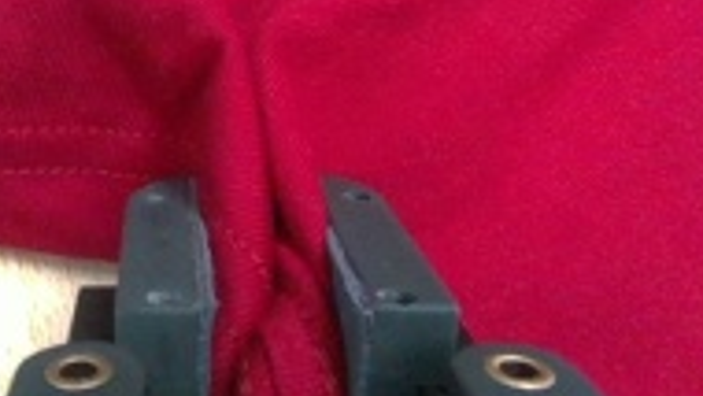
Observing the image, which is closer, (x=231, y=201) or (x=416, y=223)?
(x=231, y=201)

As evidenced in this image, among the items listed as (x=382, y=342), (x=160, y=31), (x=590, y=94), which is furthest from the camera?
(x=590, y=94)

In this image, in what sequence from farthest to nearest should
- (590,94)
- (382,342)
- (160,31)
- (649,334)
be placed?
(590,94) > (649,334) > (160,31) > (382,342)

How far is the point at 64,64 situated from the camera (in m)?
0.10

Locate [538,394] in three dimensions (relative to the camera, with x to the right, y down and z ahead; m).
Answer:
(0.015, 0.016, 0.070)

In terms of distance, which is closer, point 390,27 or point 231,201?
point 231,201

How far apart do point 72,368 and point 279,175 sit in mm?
38

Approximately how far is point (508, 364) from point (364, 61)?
68mm

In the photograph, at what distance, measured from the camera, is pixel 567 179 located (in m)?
0.14

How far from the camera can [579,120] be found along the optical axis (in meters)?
0.15

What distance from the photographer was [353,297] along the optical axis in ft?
0.27

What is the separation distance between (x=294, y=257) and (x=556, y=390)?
0.03m

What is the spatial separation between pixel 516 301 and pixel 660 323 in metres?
0.02

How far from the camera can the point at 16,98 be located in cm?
10.1

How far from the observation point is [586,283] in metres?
0.12

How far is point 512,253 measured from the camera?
125 millimetres

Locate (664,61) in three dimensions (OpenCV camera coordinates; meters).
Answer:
(0.056, -0.026, 0.165)

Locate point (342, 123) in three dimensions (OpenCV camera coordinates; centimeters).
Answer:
(-0.2, -1.1, 12.6)

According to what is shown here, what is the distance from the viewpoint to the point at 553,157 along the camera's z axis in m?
0.14

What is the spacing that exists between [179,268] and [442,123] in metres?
0.07

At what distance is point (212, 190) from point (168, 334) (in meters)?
0.03

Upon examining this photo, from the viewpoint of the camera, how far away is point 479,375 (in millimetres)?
71
